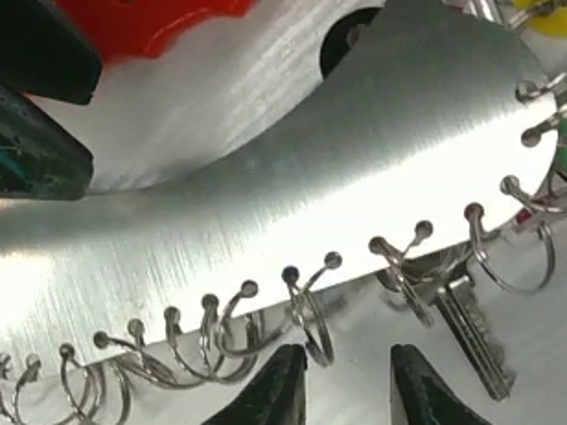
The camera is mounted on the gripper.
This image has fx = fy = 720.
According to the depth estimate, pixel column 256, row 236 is 160 mm from the camera.
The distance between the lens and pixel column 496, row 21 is 148 mm.
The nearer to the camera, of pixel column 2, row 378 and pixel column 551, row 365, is pixel column 551, row 365.
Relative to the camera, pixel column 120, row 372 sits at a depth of 185 mm.
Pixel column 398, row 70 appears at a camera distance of 149 mm.
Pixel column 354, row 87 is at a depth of 153 mm.
